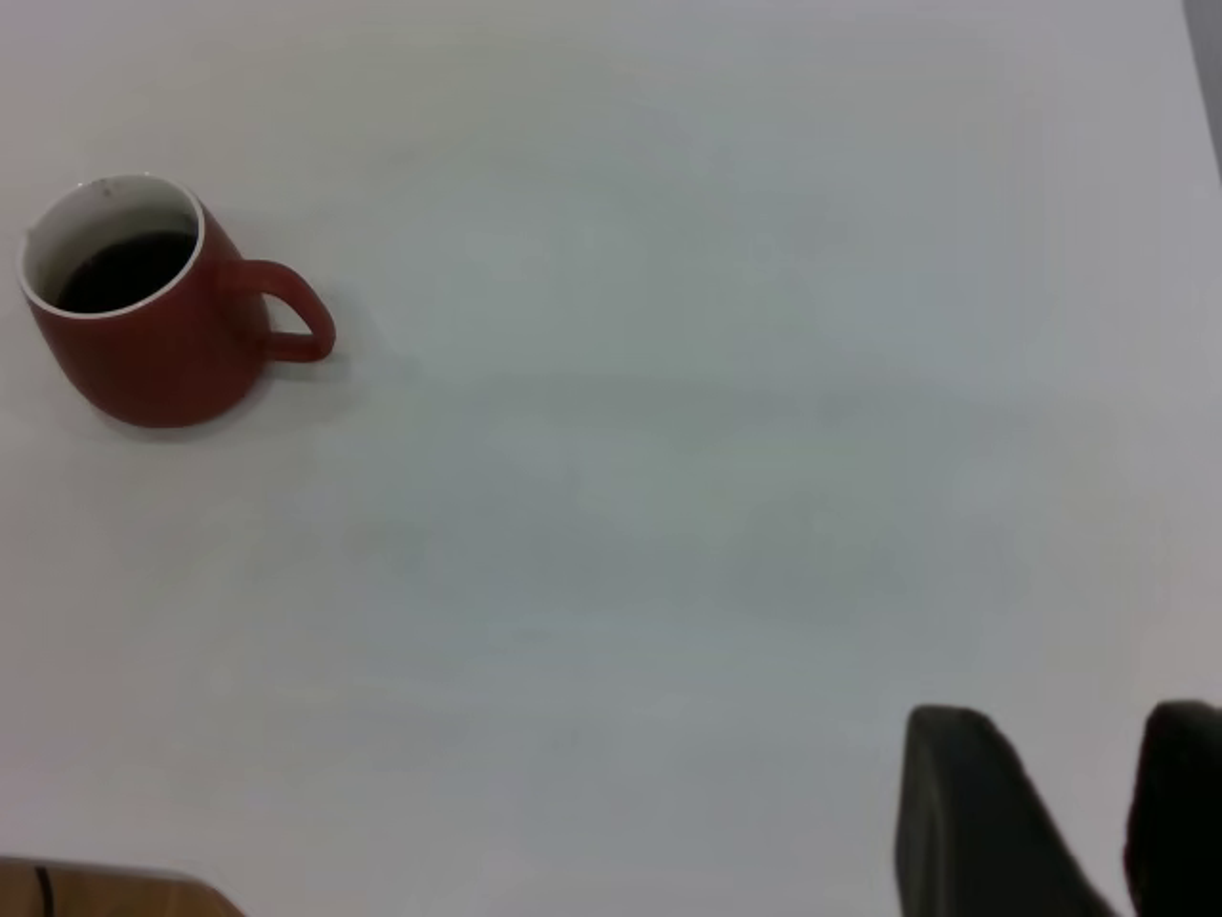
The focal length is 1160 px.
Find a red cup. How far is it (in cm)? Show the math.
Location: (155, 344)
Edges: (106, 178), (232, 408)
Size in the image = sqrt((232 - 106)^2 + (408 - 178)^2) = 262 px
Physical size: about 11.8 cm
Depth = focal length * physical size / size in the image = 1160 * 11.8 / 262 = 52.2 cm
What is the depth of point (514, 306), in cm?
61.0
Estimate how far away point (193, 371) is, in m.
0.542
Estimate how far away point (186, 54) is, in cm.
70.3
